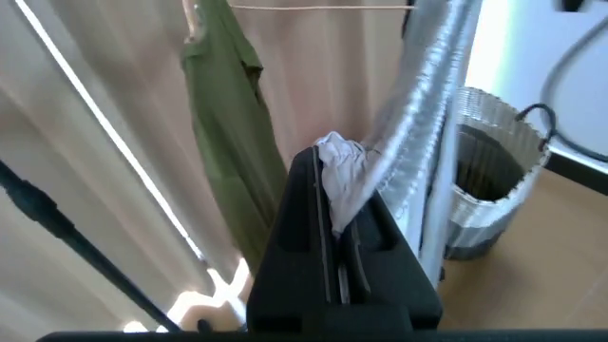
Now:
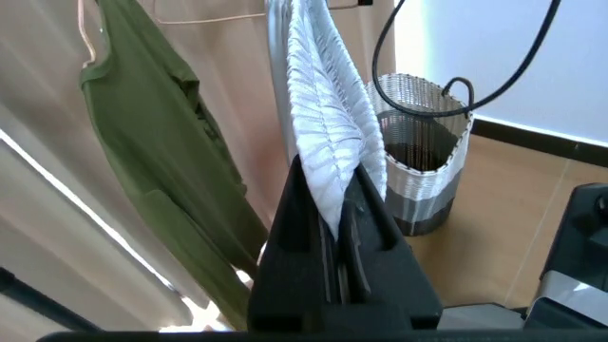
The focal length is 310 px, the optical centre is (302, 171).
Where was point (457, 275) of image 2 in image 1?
[488, 312]
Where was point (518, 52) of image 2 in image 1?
out of view
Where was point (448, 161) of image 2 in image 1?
[510, 195]
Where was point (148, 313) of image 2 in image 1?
[177, 274]
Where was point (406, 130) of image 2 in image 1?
[464, 149]
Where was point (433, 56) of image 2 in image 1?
[512, 74]
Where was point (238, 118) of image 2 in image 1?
[296, 106]
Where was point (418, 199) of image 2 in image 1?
[466, 225]
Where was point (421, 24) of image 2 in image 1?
[507, 36]
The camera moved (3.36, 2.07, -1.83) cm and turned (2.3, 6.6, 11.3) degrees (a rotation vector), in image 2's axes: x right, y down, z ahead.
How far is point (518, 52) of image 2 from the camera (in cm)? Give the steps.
Same point in image 1: out of view, so can't triangulate
Estimated depth ≈ 116.0 cm
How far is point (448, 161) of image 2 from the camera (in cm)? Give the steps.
Same point in image 1: (510, 195)
Lens distortion: small
Without the rotation = (510, 195) rotated by (-2.3, -6.6, -11.3) degrees = (464, 170)
Parallax in x = 464 − 448 = 16 px
Pixels from centre = 464 − 302 = 162 px
Depth = (focal length × move right − pixels from centre × move ahead) / parallax = (310 × 3.36 − 162 × (-1.83)) / 16 = (1041.6 − (-296.46)) / 16 = 1338.06 / 16 = 83.6 cm
